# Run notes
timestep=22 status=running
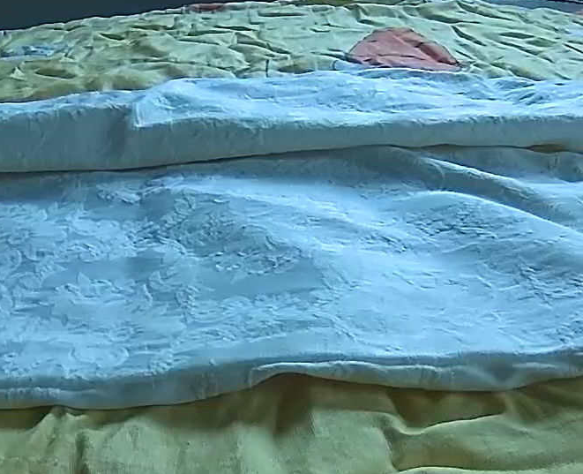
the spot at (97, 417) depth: 16.1 cm
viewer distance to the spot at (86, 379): 16.7 cm
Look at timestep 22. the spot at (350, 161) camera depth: 28.6 cm
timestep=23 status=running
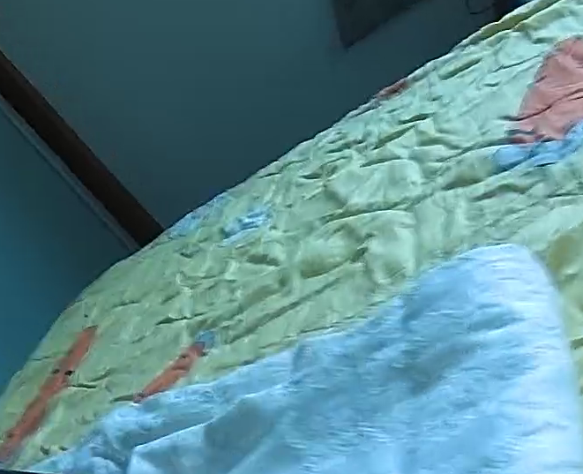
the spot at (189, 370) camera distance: 46.1 cm
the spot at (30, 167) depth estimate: 161.0 cm
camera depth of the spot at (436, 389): 22.1 cm
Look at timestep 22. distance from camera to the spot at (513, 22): 66.4 cm
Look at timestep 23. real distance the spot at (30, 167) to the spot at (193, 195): 44.0 cm
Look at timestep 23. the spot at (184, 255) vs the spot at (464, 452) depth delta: 56.3 cm
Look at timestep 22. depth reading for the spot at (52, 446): 15.2 cm
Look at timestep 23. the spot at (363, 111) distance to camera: 74.0 cm
